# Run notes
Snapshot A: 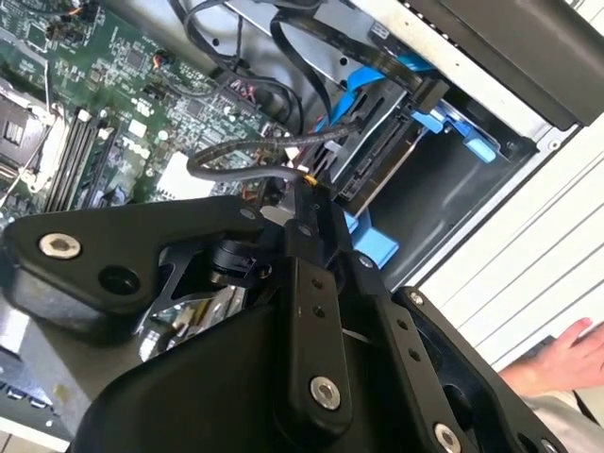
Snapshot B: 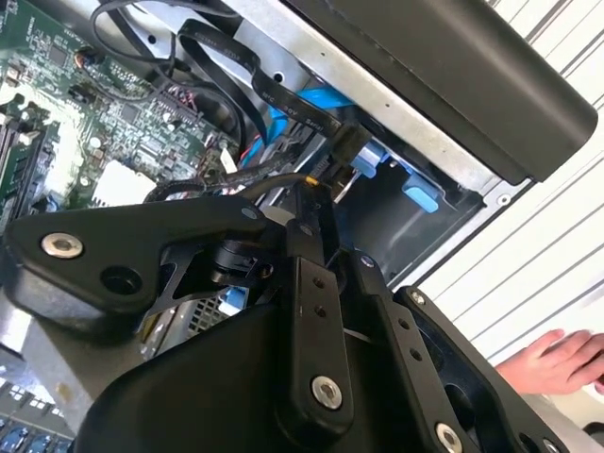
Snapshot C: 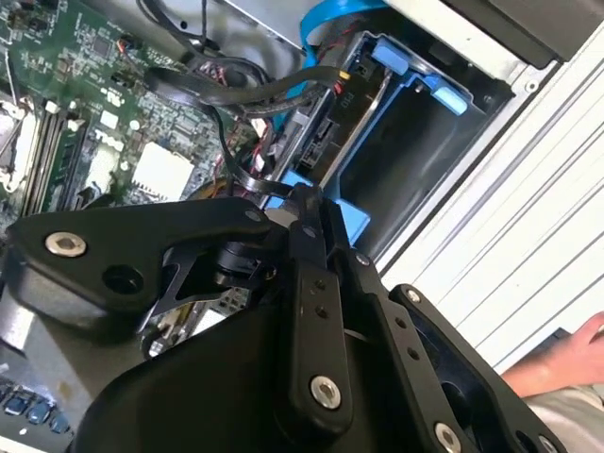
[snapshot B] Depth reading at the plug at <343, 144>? About 12.5 centimetres from the camera.
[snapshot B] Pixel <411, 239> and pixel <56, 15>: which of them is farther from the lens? Pixel <56, 15> is further.
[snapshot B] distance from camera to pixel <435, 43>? Roughly 12.0 centimetres.
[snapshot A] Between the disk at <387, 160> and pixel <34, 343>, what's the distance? Around 17.6 centimetres, point to point.
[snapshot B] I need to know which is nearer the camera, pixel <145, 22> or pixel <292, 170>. Closer: pixel <292, 170>
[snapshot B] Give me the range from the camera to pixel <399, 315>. Somewhere near 9.9 centimetres.
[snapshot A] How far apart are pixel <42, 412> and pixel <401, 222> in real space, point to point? Roughly 35.5 centimetres in a straight line.
